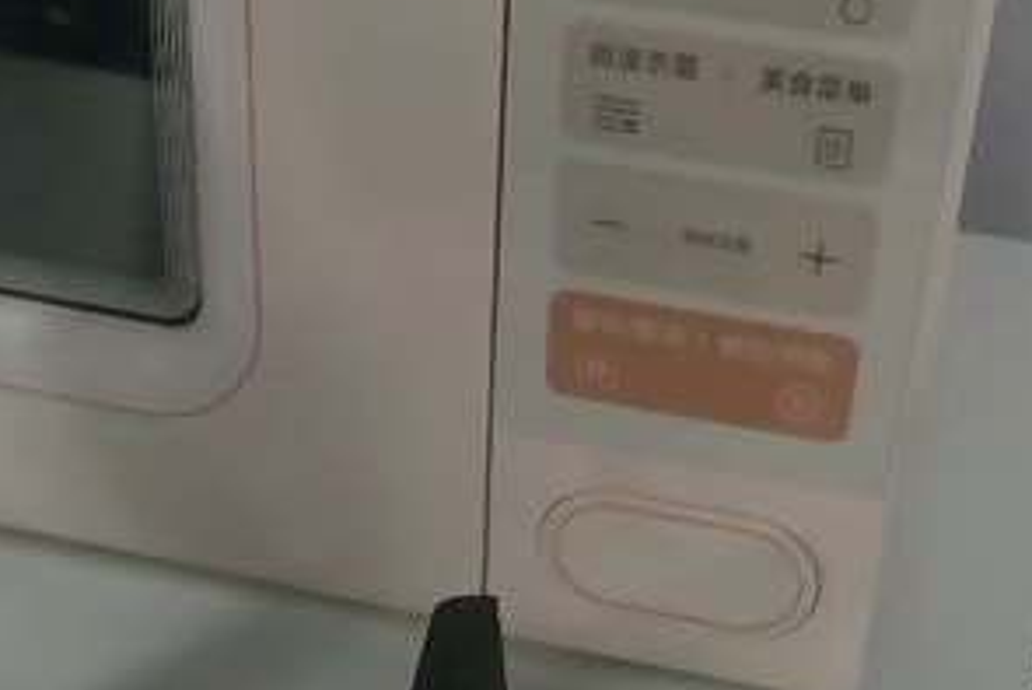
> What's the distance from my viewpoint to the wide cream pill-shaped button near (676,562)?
28.1 cm
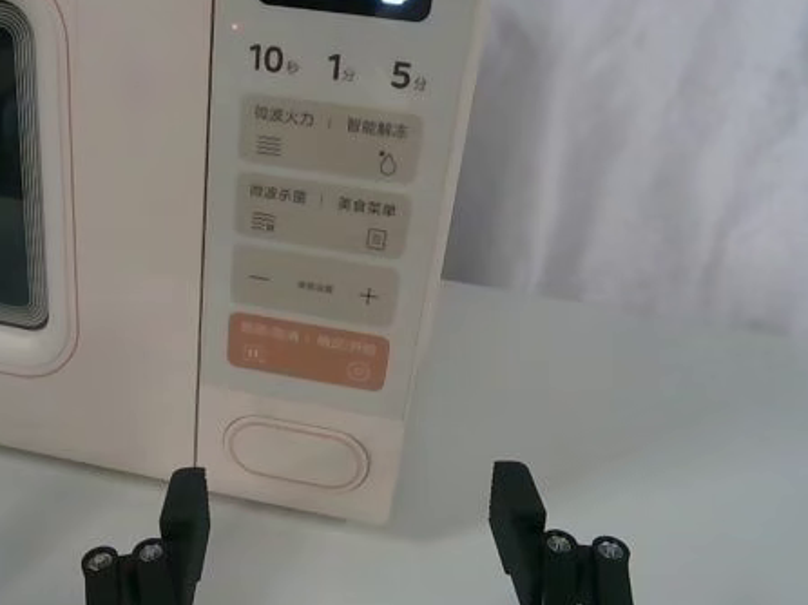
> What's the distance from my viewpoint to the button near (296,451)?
28.0 cm
